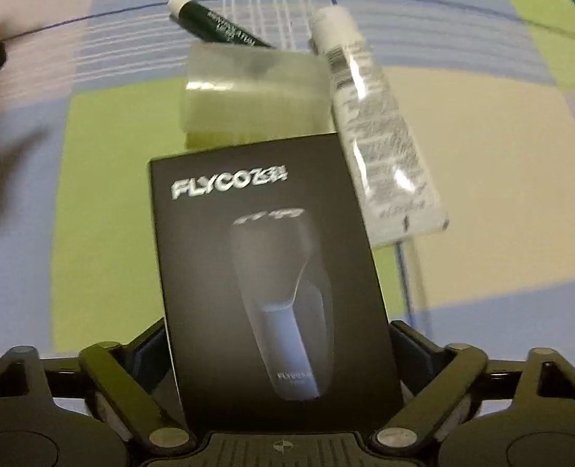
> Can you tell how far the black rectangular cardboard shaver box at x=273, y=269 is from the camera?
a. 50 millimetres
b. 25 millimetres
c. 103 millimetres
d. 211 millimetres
c
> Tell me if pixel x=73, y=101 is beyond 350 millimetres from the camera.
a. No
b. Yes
a
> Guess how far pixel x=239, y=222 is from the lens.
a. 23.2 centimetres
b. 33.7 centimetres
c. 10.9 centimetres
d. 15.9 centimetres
c
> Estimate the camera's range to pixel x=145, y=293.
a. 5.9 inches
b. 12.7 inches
a
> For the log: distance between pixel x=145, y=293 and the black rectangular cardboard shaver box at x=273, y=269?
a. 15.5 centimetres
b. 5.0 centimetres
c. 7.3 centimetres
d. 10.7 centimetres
c
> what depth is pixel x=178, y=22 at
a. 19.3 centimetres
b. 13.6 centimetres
a
